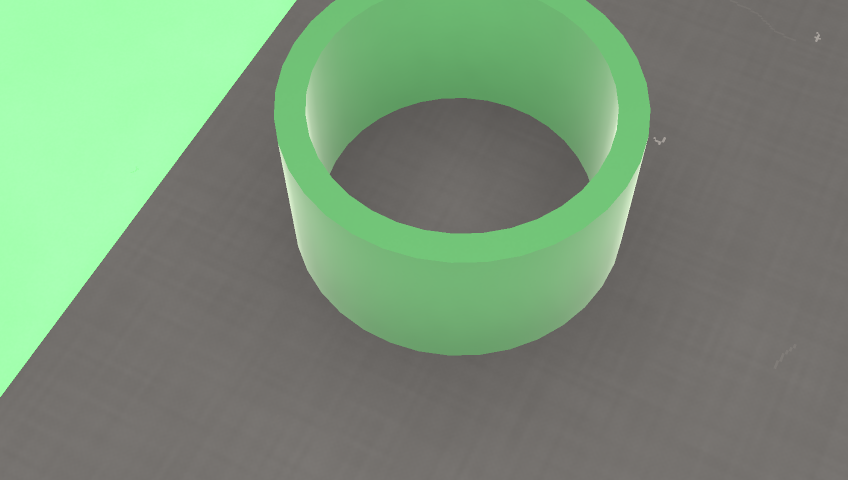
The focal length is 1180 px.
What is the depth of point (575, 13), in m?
0.302
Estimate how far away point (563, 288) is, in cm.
29.0
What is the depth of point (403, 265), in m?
0.270
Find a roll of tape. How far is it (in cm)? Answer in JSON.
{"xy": [470, 60], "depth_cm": 33.4}
